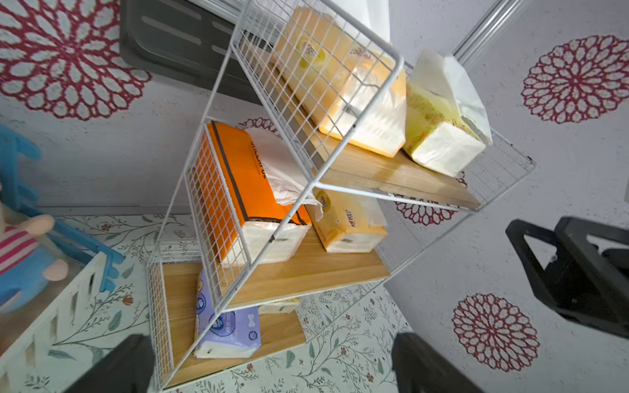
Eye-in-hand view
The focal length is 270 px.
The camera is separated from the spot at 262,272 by 30.1 centimeters.
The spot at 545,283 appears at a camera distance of 28.6 centimeters.
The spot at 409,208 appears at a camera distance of 89.2 centimeters.
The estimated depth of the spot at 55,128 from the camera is 36.9 centimeters.
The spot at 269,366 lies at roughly 49.4 centimeters from the camera.
